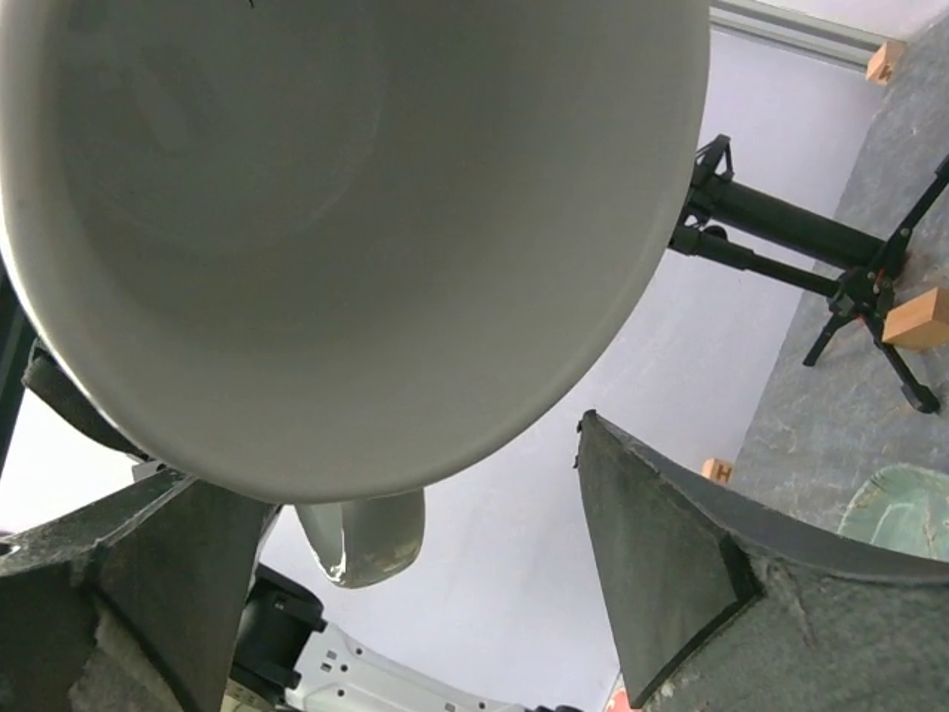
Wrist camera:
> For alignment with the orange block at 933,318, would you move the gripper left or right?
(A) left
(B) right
B
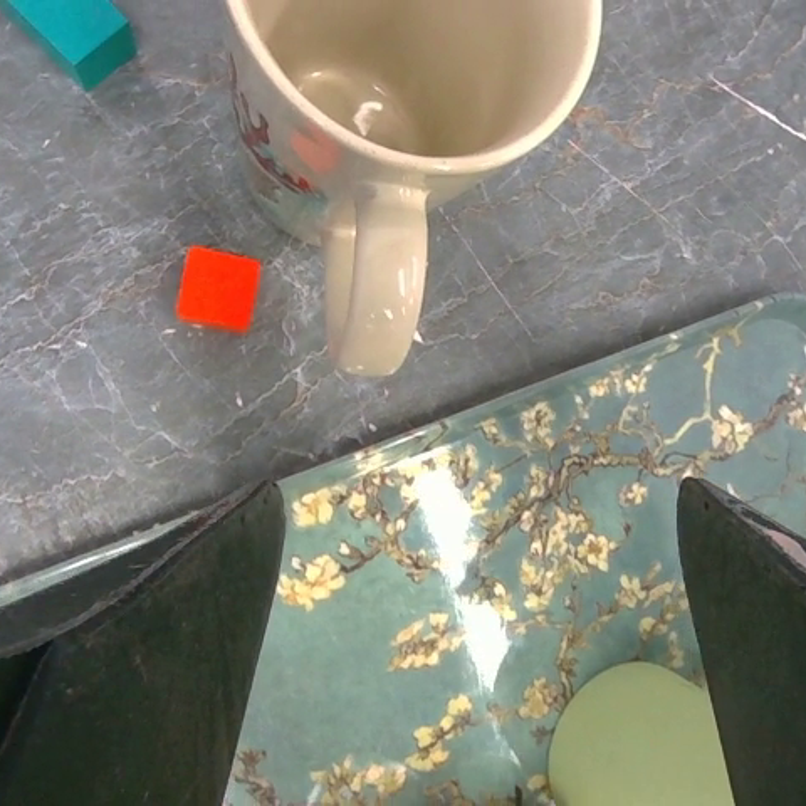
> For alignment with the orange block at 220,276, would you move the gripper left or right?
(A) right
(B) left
B
